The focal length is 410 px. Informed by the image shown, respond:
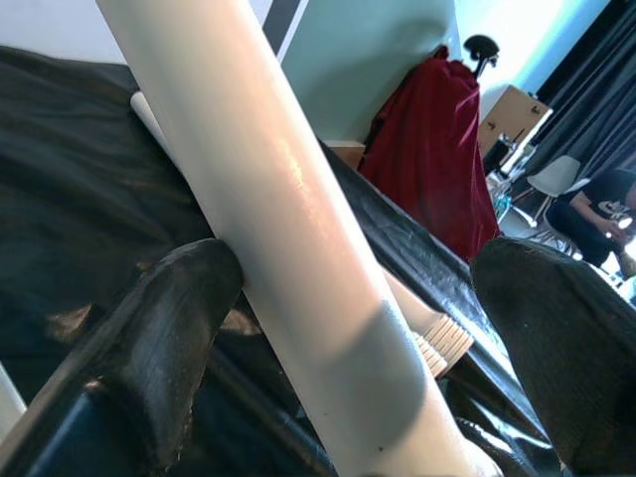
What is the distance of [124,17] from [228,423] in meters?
0.19

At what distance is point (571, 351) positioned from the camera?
0.07 m

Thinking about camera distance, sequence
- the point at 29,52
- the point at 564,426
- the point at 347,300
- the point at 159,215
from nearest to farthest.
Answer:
the point at 564,426 < the point at 347,300 < the point at 159,215 < the point at 29,52

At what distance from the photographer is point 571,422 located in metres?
0.07

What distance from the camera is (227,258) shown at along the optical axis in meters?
0.09

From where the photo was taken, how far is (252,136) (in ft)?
0.30

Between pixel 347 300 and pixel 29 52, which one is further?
pixel 29 52

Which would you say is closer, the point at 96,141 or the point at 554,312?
the point at 554,312

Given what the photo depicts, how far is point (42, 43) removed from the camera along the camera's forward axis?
501 millimetres

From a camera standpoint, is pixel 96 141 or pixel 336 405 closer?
pixel 336 405

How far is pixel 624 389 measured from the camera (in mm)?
57

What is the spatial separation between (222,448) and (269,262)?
14.8cm

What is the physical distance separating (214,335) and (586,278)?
72 mm

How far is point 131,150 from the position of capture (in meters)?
0.39

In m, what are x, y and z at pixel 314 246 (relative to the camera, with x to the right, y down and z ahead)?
(-0.002, 0.002, 0.091)

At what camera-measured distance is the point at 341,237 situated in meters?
0.10

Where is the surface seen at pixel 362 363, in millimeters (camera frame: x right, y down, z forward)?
(9, 28, 89)

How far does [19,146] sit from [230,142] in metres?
0.32

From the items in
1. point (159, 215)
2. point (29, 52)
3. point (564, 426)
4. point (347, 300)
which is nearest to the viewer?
point (564, 426)

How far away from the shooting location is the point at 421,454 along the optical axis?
8.9 centimetres

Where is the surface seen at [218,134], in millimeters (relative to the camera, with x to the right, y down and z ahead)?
(-24, -24, 92)

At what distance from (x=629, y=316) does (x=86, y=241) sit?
0.962 feet
